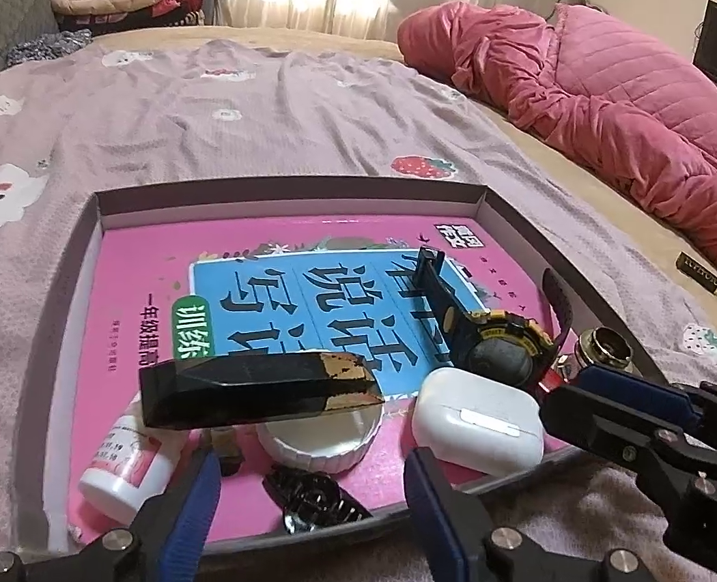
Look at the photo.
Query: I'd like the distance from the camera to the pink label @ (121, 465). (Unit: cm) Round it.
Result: Approximately 11 centimetres.
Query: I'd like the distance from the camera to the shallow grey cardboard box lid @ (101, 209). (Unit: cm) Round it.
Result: Approximately 24 centimetres.
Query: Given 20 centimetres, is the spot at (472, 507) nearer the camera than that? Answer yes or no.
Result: Yes.
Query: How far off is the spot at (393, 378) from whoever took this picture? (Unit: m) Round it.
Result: Approximately 0.19 metres.
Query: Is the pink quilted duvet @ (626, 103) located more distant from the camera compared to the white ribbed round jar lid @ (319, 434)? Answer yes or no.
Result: Yes.
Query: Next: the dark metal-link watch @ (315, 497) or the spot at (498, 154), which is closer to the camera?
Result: The dark metal-link watch @ (315, 497).
